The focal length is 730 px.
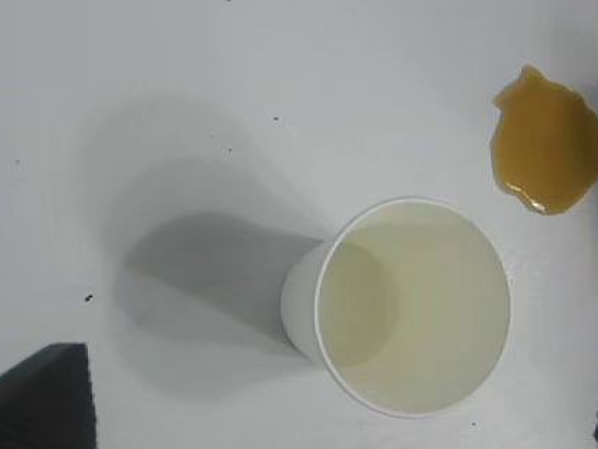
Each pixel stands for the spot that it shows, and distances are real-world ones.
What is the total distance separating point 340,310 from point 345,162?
0.211ft

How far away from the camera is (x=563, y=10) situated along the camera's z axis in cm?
34.5

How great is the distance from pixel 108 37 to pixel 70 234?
79mm

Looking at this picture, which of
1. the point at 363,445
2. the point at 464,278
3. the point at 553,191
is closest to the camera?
the point at 464,278

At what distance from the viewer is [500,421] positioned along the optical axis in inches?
12.68

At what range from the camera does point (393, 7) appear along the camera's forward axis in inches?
12.65

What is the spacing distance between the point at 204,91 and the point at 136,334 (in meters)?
0.101

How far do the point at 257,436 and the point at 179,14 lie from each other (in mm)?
174

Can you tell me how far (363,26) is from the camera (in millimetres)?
317

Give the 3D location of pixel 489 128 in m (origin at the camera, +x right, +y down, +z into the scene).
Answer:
(0.089, -0.045, 0.331)

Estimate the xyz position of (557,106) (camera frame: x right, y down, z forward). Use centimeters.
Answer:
(12.6, -5.7, 34.1)

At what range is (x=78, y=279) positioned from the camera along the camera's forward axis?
27.5 cm

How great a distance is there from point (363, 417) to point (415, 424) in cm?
2.5

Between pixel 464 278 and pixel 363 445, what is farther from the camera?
pixel 363 445

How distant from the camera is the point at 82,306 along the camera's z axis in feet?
0.902

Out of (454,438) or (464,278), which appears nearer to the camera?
(464,278)

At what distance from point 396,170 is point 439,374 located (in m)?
0.097

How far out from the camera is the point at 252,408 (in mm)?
290

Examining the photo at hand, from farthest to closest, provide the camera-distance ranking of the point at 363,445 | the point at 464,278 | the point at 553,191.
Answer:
the point at 553,191 > the point at 363,445 > the point at 464,278

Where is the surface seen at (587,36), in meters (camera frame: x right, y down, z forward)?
(0.144, -0.094, 0.348)

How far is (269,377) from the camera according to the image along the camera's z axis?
0.293m

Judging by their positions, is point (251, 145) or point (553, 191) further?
point (553, 191)

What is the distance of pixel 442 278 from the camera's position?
0.283m
